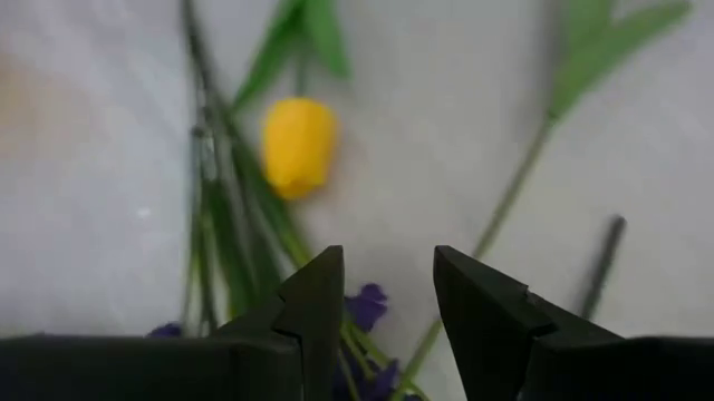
1. Which way should I jog the tool to line it up with the long stem at (504, 207), left or right?
right
2. Determine how far the end effector tips are from the yellow tulip. Spell it out.
eight centimetres
3. I want to know how far the long stem at (504, 207) is from the camera. Spell it out.
eighteen centimetres
